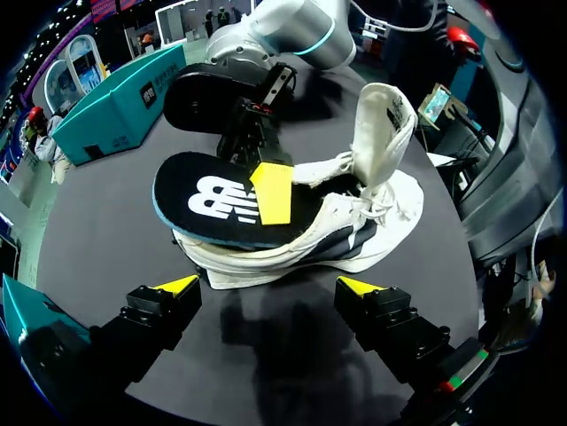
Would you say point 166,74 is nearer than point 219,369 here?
No

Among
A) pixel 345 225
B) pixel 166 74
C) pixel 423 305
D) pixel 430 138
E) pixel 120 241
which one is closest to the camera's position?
pixel 345 225

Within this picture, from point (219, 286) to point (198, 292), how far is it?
0.09 meters

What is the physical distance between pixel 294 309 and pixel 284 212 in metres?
0.11

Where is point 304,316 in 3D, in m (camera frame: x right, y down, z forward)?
(0.029, 0.108, 0.173)

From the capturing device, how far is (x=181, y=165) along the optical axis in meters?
0.10

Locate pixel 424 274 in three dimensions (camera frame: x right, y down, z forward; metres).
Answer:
(0.204, 0.086, 0.188)

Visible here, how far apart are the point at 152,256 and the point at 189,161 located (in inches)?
6.38

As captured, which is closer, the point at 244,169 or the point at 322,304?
the point at 244,169

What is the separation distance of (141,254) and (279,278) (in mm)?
183

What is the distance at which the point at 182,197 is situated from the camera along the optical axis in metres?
0.10

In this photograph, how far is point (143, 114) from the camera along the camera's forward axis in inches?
11.20

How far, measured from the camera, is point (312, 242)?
0.12m

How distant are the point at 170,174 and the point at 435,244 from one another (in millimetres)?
334

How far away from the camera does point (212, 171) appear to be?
0.377 ft

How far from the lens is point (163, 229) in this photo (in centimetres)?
21.5

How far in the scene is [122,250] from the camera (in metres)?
0.20

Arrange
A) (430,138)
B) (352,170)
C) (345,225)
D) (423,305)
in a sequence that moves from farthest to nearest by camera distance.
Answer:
(430,138) → (423,305) → (352,170) → (345,225)

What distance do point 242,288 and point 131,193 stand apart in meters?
0.24

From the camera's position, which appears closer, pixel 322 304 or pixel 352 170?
pixel 352 170

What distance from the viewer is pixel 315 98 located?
37.7 cm

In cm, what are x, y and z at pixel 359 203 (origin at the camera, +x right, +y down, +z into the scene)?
(5.7, -0.6, 12.1)

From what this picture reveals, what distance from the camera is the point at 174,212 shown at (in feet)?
0.29
